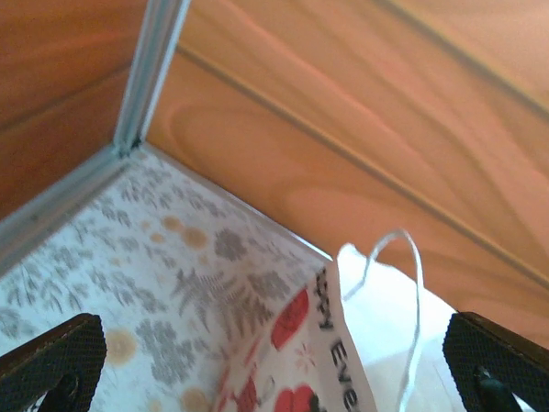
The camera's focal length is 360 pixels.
is the bag near (377, 308) closer than 28 inches to the camera
Yes or no?
Answer:
yes
How far away from the viewer does the point at (148, 197) sit? Answer in a sentence.
Answer:
Judging by eye, the point at (148, 197) is 21.9 inches from the camera.
Range to the point at (370, 411)? Answer in a sentence.
Answer:
In camera coordinates, the point at (370, 411) has a depth of 7.8 inches.
Which is the more faraway one, the point at (92, 61) or the point at (316, 221)? Answer in a sentence.
Answer:
Out of the point at (92, 61) and the point at (316, 221), the one further from the camera is the point at (316, 221).
What is the distance between the camera and the point at (312, 188)? Answer in a sentence.
Answer:
The z-distance from the camera to the point at (312, 188) is 24.9 inches.
What's the depth to the point at (213, 332)? Answer in a sentence.
Answer:
The depth of the point at (213, 332) is 18.3 inches.
